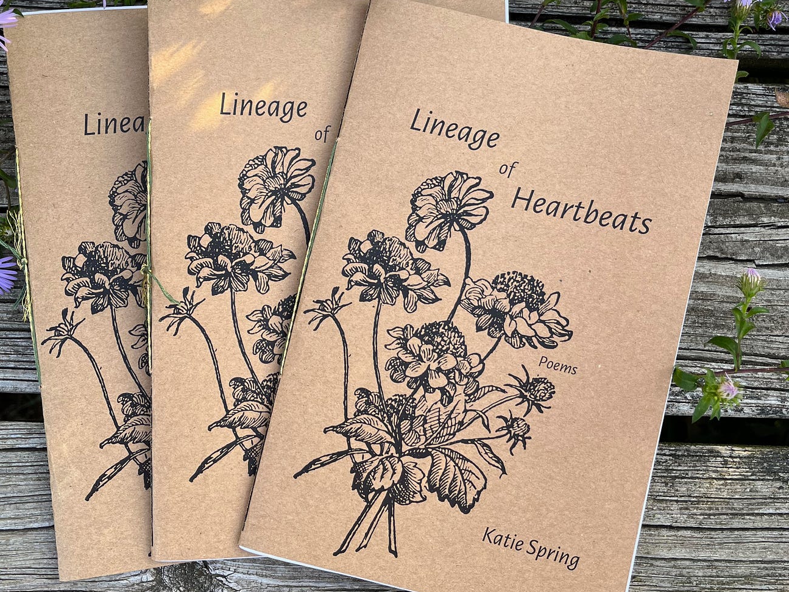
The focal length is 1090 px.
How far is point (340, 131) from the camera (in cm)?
41.6
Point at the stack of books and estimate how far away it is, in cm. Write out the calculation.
Position in the image: (356, 286)
Edge pixels: (25, 197), (669, 369)
Apparent size = sqrt((669 - 25)**2 + (369 - 197)**2) = 667 px
Physical size ~ 25.2 cm
Distance from the camera = focal length * physical size / apparent size = 1090 * 25.2 / 667 = 41.2 cm
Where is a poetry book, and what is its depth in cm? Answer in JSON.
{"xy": [492, 315], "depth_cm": 40.9}
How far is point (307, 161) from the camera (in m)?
0.419
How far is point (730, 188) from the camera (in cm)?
44.8
